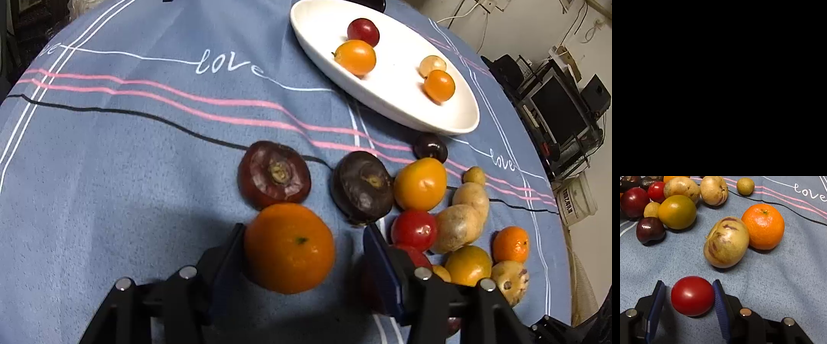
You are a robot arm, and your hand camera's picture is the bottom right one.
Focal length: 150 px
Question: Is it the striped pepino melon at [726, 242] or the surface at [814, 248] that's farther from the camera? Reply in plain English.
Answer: The surface at [814, 248] is farther.

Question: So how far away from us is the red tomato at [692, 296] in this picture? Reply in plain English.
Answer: It's roughly 101 millimeters from the lens.

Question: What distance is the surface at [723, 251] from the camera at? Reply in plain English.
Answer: 114 millimeters, roughly.

